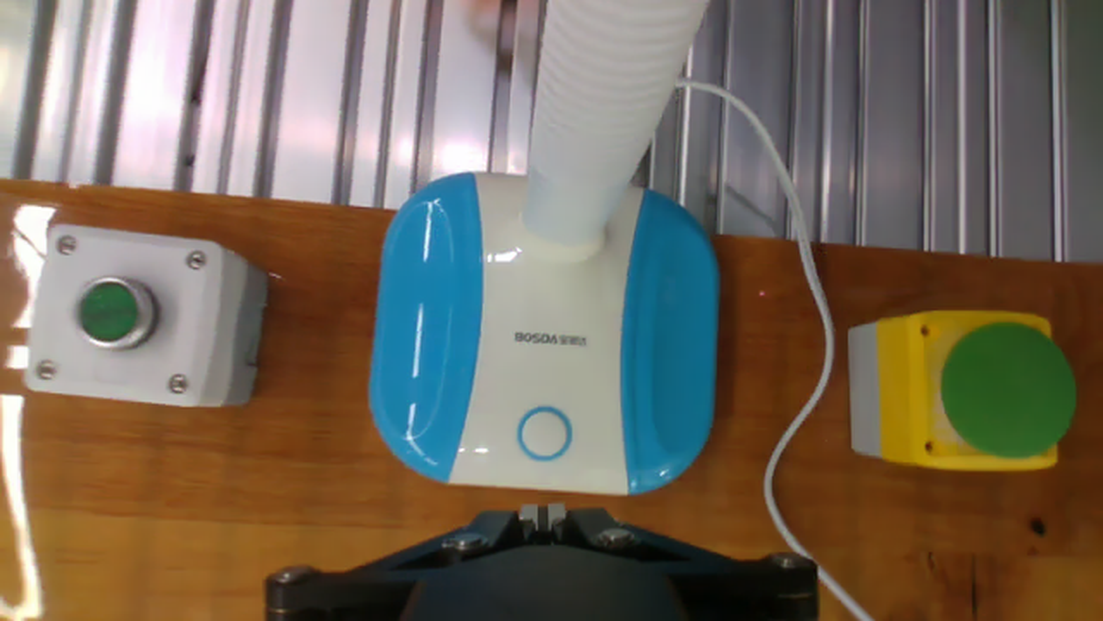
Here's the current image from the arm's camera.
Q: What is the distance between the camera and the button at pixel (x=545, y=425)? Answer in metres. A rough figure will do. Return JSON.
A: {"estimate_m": 0.37}
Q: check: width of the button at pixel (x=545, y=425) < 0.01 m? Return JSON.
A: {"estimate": false}
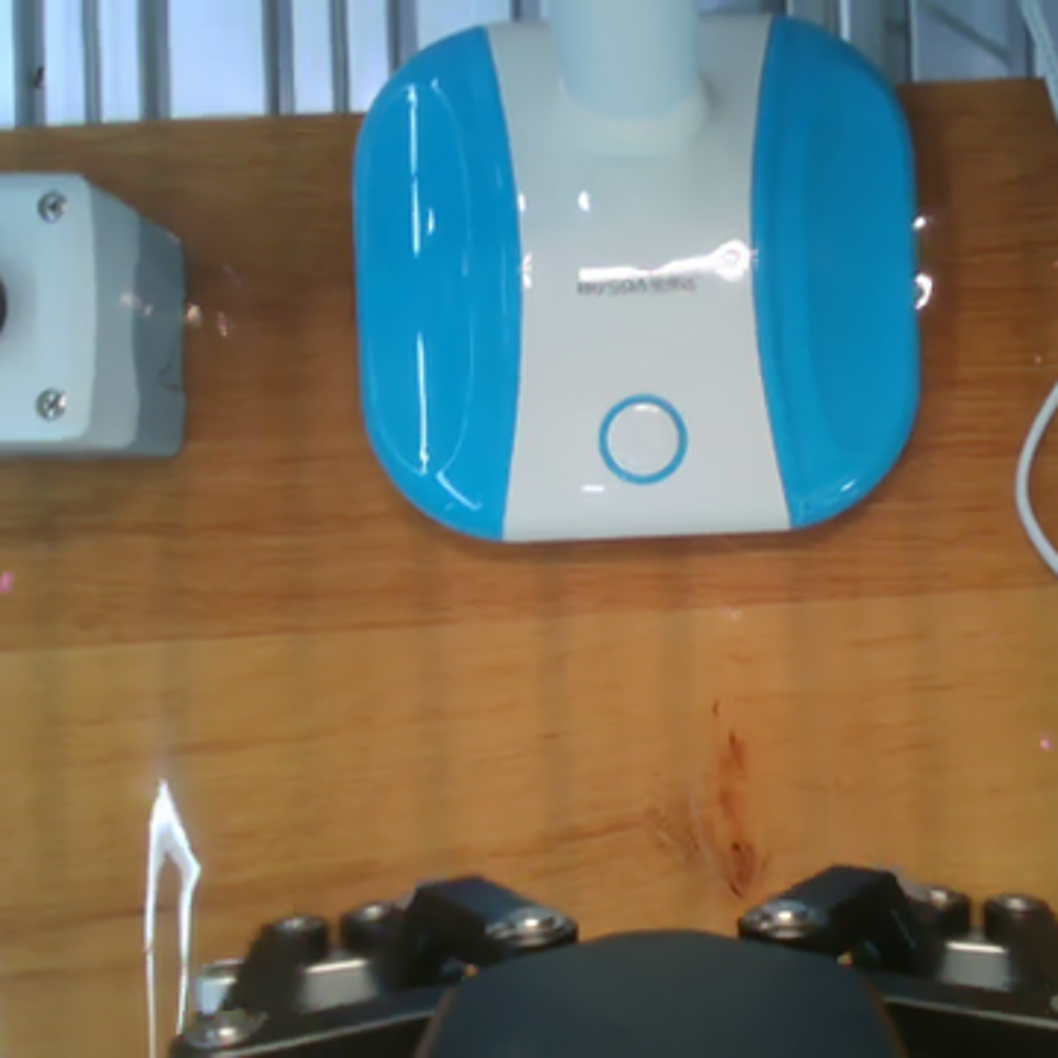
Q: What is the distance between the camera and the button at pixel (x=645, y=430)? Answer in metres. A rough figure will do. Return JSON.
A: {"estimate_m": 0.39}
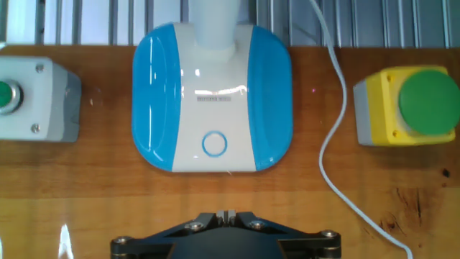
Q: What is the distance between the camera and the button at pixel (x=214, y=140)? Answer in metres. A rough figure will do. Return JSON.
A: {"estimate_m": 0.33}
